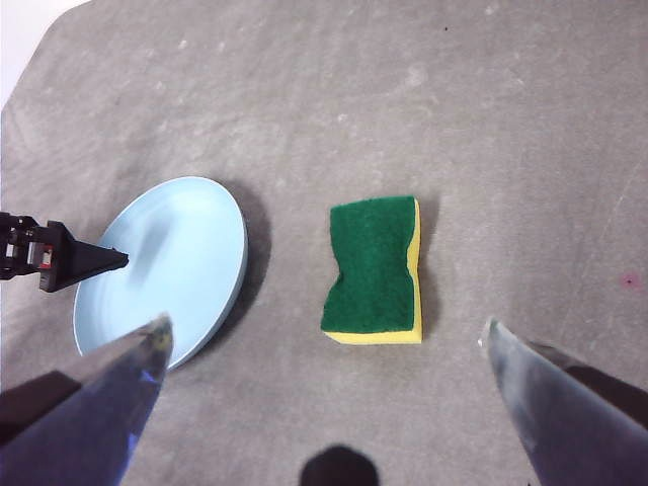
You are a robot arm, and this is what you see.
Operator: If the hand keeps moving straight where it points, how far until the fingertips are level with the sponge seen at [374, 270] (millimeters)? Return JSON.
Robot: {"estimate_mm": 166}
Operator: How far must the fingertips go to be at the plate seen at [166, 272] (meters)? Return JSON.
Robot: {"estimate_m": 0.343}
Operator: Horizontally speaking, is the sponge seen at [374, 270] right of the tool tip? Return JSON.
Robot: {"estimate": true}
